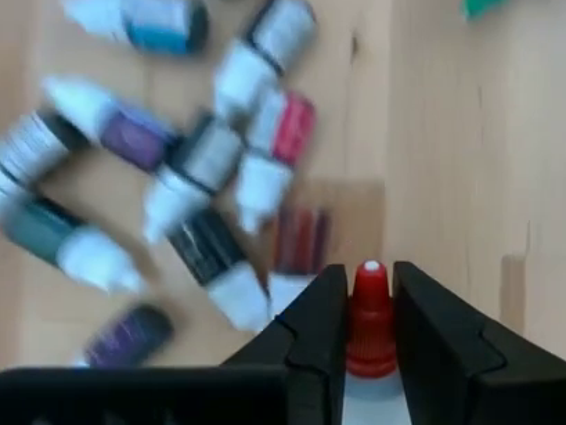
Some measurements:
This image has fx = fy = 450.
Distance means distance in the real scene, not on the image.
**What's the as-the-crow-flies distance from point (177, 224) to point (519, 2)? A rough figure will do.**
146 mm.

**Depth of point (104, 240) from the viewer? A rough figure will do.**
161 mm.

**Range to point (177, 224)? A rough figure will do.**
156 mm.

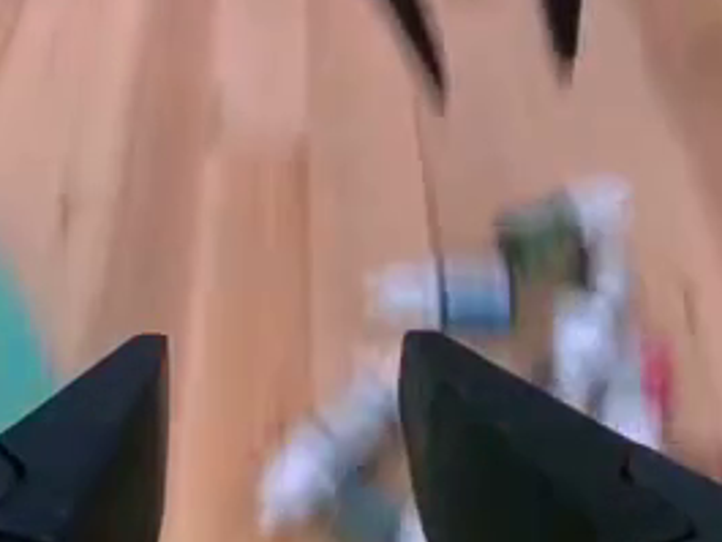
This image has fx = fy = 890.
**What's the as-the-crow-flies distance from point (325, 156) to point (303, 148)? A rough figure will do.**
10 mm.

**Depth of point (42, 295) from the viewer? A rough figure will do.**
329 mm.

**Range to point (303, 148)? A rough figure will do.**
363 mm.

